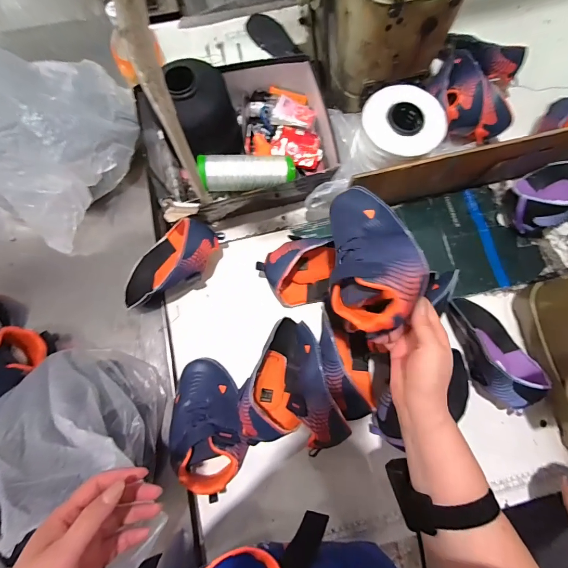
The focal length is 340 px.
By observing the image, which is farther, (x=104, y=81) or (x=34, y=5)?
(x=34, y=5)

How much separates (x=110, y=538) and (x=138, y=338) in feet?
0.973

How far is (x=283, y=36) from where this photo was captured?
731 millimetres

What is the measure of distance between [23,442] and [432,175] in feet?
2.302

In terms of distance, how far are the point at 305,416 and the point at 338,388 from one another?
0.212ft

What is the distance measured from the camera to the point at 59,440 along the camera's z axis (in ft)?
1.394

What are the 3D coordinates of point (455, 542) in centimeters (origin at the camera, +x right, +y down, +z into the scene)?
(16.3, 24.4, 31.7)

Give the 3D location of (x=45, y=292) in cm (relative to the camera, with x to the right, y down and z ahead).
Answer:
(-43.2, 1.5, 62.9)

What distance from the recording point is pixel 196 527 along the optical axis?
1.743ft

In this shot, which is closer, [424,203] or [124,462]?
[124,462]

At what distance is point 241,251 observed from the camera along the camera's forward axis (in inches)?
24.32

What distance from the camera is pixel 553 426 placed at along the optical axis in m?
0.548

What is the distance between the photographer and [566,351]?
0.492 m

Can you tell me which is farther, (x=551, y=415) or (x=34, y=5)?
(x=34, y=5)

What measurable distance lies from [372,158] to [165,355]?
0.483m

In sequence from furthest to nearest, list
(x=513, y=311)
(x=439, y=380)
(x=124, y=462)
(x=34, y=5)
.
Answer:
1. (x=34, y=5)
2. (x=513, y=311)
3. (x=124, y=462)
4. (x=439, y=380)

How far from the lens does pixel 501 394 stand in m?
0.501

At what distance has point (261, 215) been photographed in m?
0.668

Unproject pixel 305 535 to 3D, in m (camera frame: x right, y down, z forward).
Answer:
(0.028, 0.312, 0.424)

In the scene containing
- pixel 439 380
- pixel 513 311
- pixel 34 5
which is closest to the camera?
pixel 439 380

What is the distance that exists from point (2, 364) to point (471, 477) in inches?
24.68

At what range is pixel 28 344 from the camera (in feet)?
1.813

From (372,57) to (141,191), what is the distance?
1.585 feet
